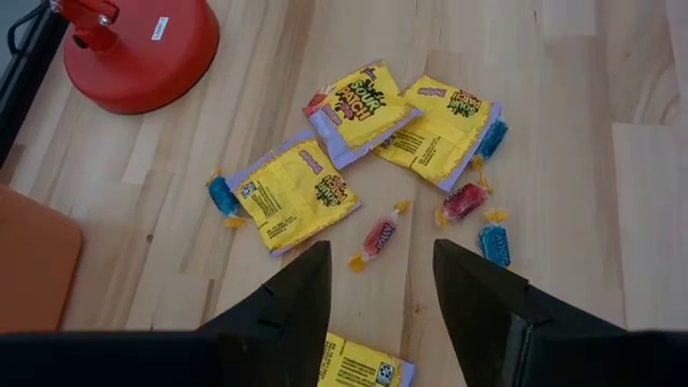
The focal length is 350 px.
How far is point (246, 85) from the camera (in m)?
0.316
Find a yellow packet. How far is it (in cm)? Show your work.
Pixel: (292, 191)
Endpoints: (254, 217), (333, 167)
Size in pixels = sqrt((333 - 254)^2 + (217 - 167)^2) = 93 px
Physical size ≈ 7.1 cm
Distance from the camera = focal length * physical size / size in pixels = 350 * 7.1 / 93 = 26.7 cm
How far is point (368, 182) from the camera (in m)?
0.271
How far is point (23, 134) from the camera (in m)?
0.337
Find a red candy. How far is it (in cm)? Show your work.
Pixel: (467, 199)
Endpoints: (436, 222), (483, 187)
Size in pixels = sqrt((483 - 436)^2 + (222 - 187)^2) = 59 px
Physical size ≈ 4.1 cm
Distance from the camera = focal length * physical size / size in pixels = 350 * 4.1 / 59 = 24.3 cm
